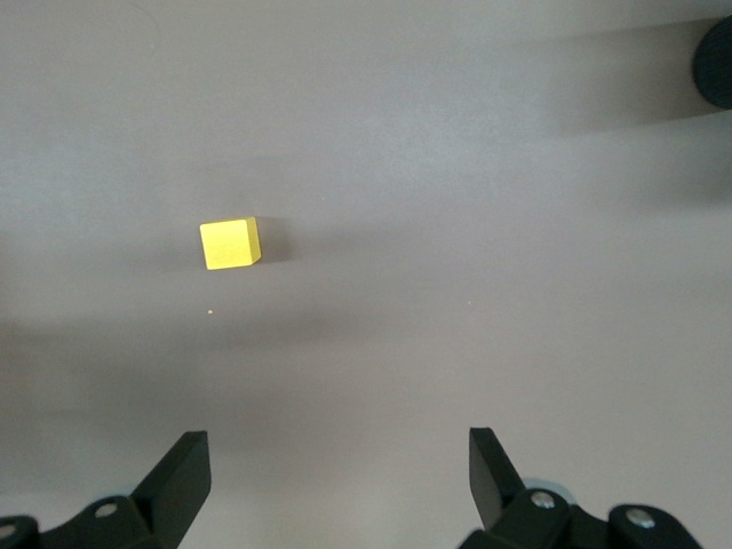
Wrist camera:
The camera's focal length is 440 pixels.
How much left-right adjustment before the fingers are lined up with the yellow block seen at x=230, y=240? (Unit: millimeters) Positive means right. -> -131
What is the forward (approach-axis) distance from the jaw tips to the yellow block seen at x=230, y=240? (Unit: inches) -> 12.2
